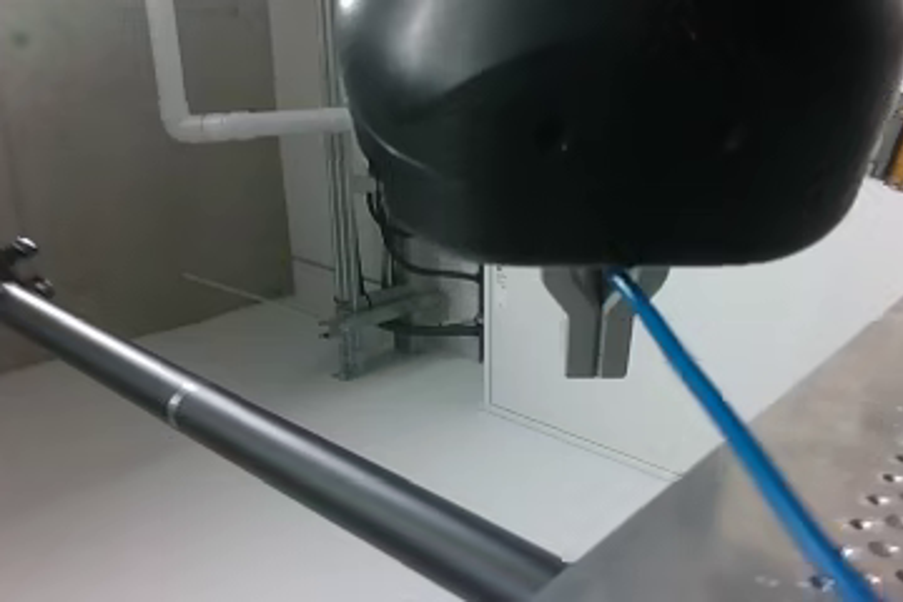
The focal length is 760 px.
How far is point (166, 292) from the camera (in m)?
2.282
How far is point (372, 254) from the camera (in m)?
2.066
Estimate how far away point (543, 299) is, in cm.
163.7
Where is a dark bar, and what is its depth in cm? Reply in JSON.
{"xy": [440, 540], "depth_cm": 29.3}
